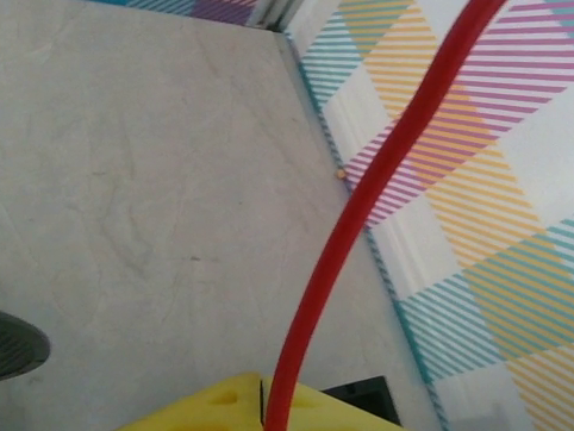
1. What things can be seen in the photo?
red cord or tube, yellow gripper, striped walls, pale grey surface, dark rounded object, black object
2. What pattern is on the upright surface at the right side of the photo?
It has a plaid-like pattern of diagonal stripes in teal, yellow-orange and purple-pink on white.
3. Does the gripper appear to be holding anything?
It doesn't clearly hold anything, though a red cord or tube passes in front of its yellow part.
4. Is the plaid wall at (499, 237) out past 60 cm from the camera? Yes or no?
No.
5. Out of the point at (161, 17) and the point at (20, 223), which one is the farther away?
point at (161, 17)
6. Where along the depth axis is the point at (403, 97), counting from the camera in cm? Digits only.
50.5
7. What depth would a depth sensor at the camera report for the point at (185, 131) in cm? Digits only.
47.6
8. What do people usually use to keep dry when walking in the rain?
an umbrella or raincoat
